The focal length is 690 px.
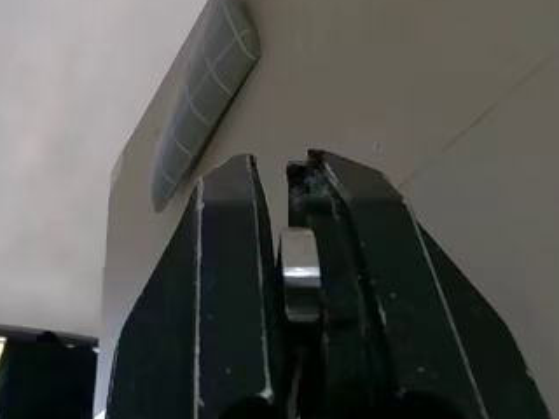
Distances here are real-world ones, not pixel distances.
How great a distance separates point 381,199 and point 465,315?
0.02m

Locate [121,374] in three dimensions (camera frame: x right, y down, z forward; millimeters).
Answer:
(-14, 15, 63)

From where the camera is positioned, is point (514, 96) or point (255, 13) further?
point (255, 13)

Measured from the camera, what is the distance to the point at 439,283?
2.78 inches

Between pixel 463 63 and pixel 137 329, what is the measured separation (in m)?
0.31

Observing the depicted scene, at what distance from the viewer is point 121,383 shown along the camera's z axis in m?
0.06

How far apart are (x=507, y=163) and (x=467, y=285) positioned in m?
0.25

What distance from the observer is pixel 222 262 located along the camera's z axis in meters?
0.07

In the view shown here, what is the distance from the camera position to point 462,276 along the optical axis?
0.07m

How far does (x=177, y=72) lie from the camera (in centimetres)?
75.0

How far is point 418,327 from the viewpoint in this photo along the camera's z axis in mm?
65

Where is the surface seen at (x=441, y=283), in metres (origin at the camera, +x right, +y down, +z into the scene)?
(0.016, 0.007, 0.071)

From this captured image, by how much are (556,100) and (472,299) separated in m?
0.25

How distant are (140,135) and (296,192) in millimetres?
792

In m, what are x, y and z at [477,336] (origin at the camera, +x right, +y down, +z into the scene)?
(0.018, 0.011, 0.067)

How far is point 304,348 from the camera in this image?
0.07 meters

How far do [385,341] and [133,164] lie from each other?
0.81 metres

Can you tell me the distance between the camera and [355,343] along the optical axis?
0.07m

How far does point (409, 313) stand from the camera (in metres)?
0.07
